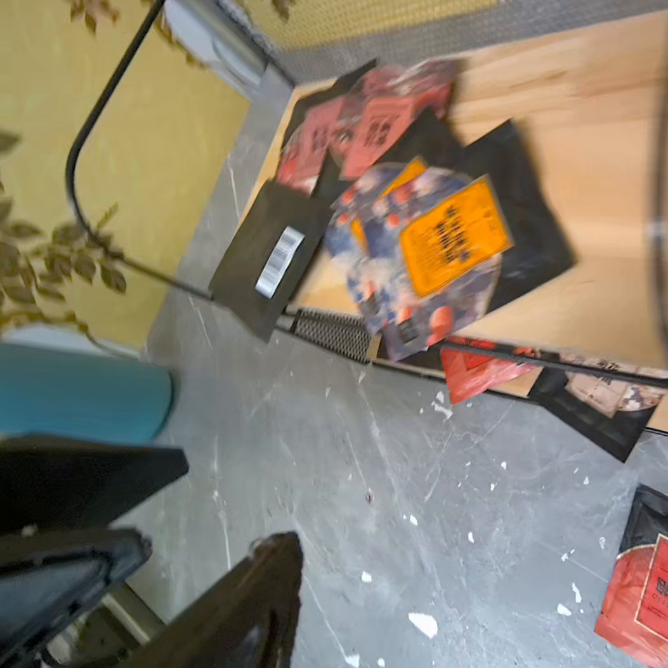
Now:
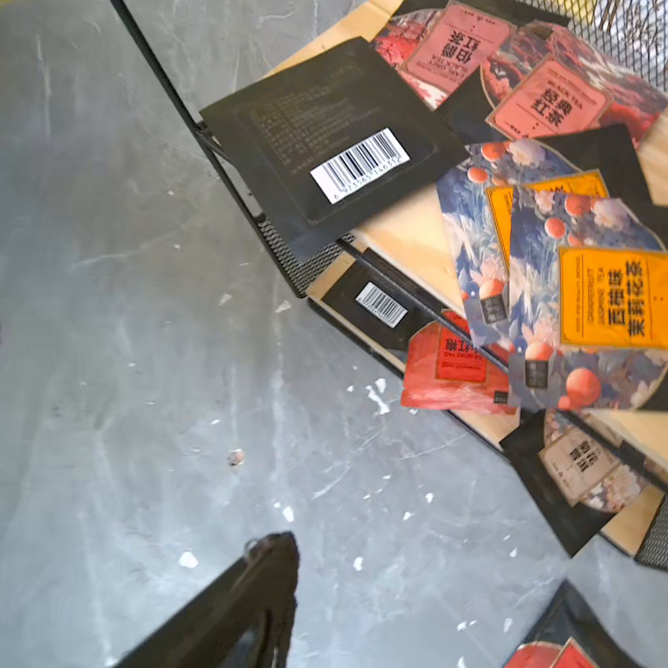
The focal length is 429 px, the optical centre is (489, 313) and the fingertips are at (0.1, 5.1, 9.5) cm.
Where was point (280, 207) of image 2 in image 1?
[250, 318]
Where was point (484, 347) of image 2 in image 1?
[383, 332]
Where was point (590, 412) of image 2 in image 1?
[455, 335]
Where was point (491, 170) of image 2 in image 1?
[350, 208]
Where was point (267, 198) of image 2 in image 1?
[245, 318]
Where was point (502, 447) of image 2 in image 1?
[532, 398]
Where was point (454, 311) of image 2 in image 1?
[357, 319]
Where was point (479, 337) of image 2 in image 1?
[374, 326]
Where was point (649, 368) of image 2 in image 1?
[483, 278]
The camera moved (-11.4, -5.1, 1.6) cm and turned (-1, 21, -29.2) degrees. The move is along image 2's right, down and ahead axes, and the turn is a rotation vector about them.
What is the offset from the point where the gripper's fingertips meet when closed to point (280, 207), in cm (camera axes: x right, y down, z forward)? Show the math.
Match in image 1: (250, 318)
Lens distortion: small
Corrected for the turn = (250, 318) rotated by (1, -21, 29.2) degrees = (28, 104)
Disparity in x = 28 - 280 = -252 px
Pixels from centre = 28 - 489 = -461 px
Depth = (focal length * move right - pixels from centre * move ahead) / disparity = (429 * (-11.4) - (-461) * 1.6) / (-252) = (-4890.6 - (-737.6)) / (-252) = -4153 / (-252) = 16.5 cm
Right of the camera ~ -8.1 cm
Down from the camera ~ -3.8 cm
Offset = (right, down, depth) - fingertips = (-8.1, -3.8, 16.5) - (0.1, 5.1, 9.5) = (-8.2, -8.9, 7.0) cm
Between the fingers? no
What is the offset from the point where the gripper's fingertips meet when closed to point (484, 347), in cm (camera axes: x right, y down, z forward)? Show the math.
Match in image 1: (383, 332)
Lens distortion: small
Corrected for the turn = (383, 332) rotated by (1, -21, 29.2) degrees = (205, 219)
Disparity in x = 205 - 484 = -279 px
Pixels from centre = 205 - 489 = -284 px
Depth = (focal length * move right - pixels from centre * move ahead) / disparity = (429 * (-11.4) - (-284) * 1.6) / (-279) = (-4890.6 - (-454.4)) / (-279) = -4436.2 / (-279) = 15.9 cm
Right of the camera = (x - centre x) * depth / focal length = (484 - 489) * 15.9 / 429 = -0.2 cm
Down from the camera = (y - centre y) * depth / focal length = (347 - 313) * 15.9 / 429 = 1.3 cm
Offset = (right, down, depth) - fingertips = (-0.2, 1.3, 15.9) - (0.1, 5.1, 9.5) = (-0.3, -3.8, 6.4) cm
Between the fingers? no
